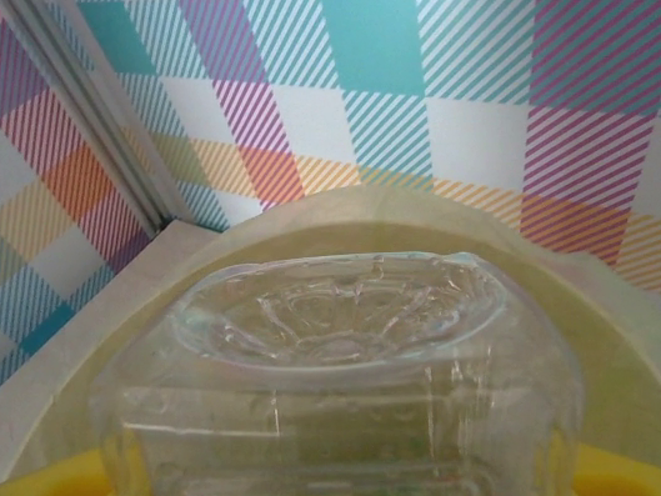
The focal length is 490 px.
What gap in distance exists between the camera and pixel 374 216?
0.260 meters

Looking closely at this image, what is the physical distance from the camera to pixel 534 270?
0.216 metres

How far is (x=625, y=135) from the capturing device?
1.182ft

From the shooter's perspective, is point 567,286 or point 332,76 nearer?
point 567,286

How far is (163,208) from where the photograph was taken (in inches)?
33.07

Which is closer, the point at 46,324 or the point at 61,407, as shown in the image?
the point at 61,407

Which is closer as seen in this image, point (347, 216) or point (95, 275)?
point (347, 216)

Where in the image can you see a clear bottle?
(344, 387)

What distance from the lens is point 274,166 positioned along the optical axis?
609 millimetres

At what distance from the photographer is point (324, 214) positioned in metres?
0.269

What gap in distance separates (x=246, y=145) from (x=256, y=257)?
0.366 m

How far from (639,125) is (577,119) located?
4.1cm

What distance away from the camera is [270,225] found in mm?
272

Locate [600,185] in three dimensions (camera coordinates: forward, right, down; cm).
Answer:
(39.8, 22.1, -5.1)

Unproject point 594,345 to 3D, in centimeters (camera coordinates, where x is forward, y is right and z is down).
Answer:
(19.9, 10.9, 4.0)

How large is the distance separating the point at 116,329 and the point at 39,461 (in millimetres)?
65

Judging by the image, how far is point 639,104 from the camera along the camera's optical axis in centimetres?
34.0

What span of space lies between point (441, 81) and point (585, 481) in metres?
0.386
